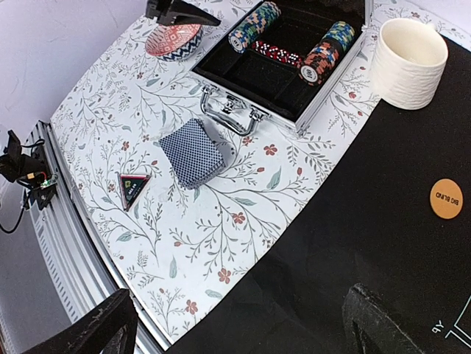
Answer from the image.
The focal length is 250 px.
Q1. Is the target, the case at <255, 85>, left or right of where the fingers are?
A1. Right

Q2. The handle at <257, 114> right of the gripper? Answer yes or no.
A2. Yes

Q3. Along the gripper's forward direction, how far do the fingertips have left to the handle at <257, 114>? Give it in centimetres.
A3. Approximately 25.2 cm

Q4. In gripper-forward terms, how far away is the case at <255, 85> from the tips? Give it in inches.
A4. Approximately 12.5 in

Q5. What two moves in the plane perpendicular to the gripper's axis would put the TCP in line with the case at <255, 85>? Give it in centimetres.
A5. Right 2.8 cm, up 5.7 cm

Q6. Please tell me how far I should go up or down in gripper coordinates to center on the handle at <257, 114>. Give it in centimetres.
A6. Up 2.5 cm

